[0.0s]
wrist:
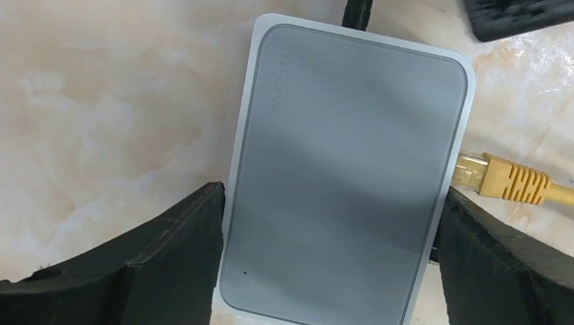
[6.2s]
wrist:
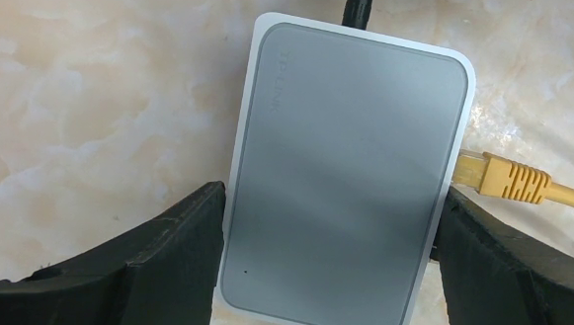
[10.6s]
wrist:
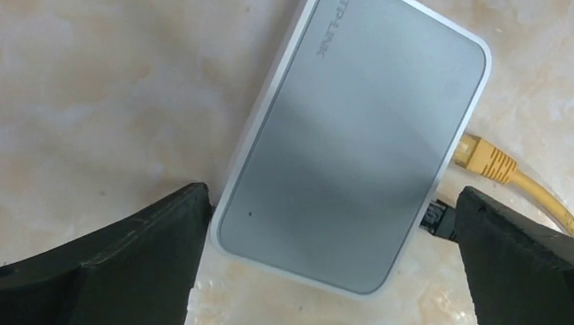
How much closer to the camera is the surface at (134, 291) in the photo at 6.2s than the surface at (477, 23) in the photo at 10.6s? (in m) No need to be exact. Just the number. 0.08
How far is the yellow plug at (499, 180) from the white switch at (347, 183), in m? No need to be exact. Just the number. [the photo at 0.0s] 0.05
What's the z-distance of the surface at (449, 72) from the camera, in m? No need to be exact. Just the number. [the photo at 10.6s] 0.14
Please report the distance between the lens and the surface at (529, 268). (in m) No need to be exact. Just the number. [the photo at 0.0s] 0.08
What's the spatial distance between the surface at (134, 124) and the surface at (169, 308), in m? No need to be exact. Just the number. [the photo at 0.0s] 0.09
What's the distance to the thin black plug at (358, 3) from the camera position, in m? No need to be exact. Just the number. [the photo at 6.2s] 0.13
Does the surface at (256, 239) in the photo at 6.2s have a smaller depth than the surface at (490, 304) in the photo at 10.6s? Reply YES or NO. NO
